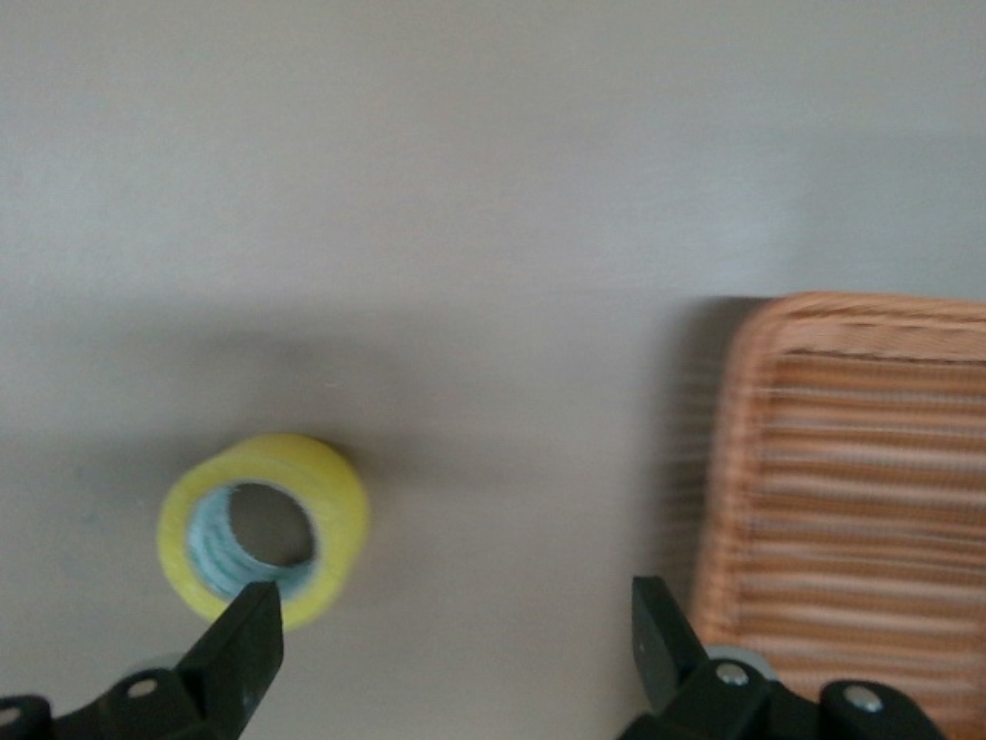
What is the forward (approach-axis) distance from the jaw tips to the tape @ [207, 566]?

roughly 18.1 centimetres

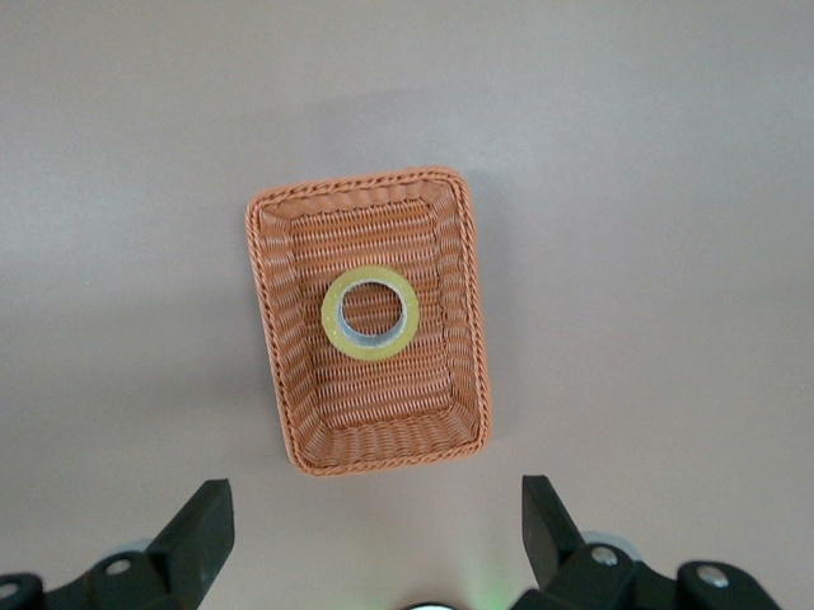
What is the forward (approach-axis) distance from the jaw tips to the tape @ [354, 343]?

roughly 41.4 centimetres

